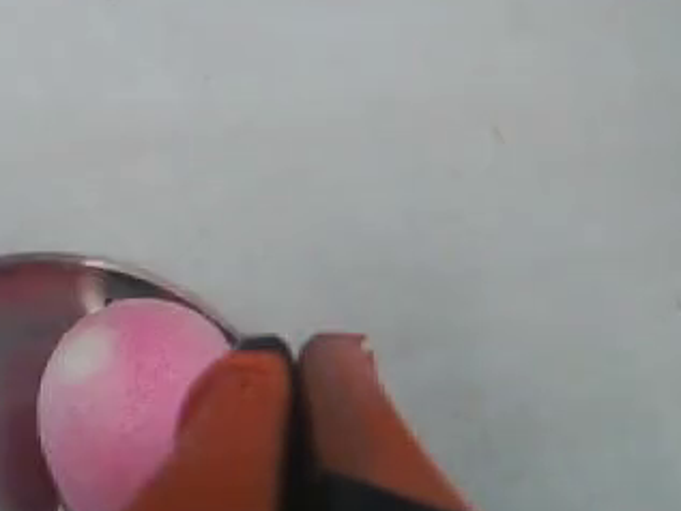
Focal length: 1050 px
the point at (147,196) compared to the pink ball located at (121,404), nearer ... pink ball located at (121,404)
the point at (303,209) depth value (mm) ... 554
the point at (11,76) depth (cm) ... 46.5
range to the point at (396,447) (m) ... 0.094
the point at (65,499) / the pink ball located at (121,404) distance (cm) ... 4.0
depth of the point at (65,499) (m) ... 0.386
